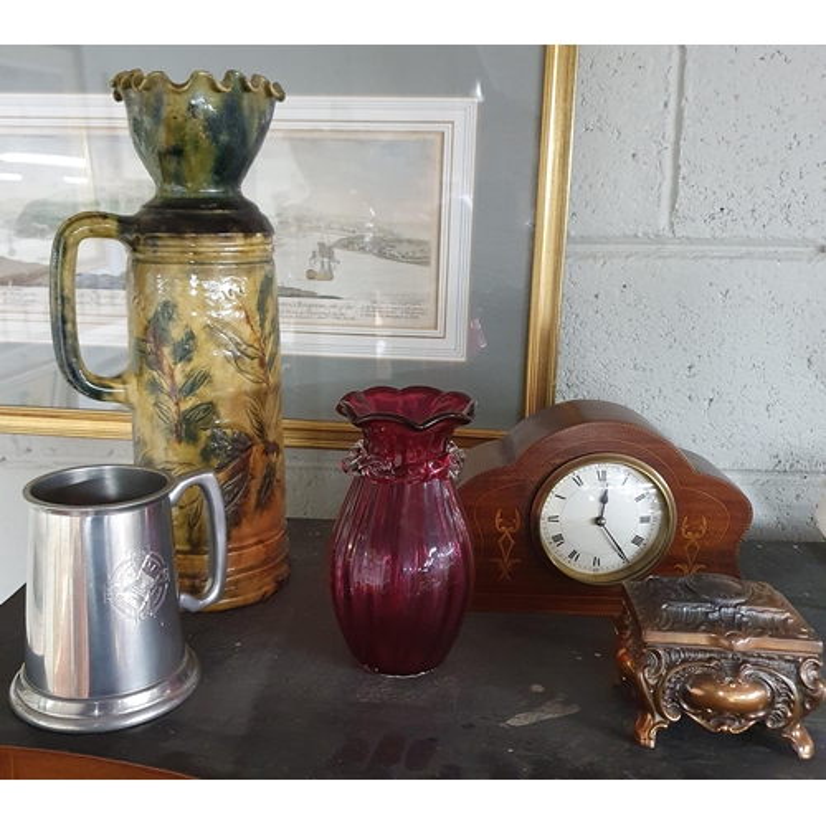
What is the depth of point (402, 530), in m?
0.594
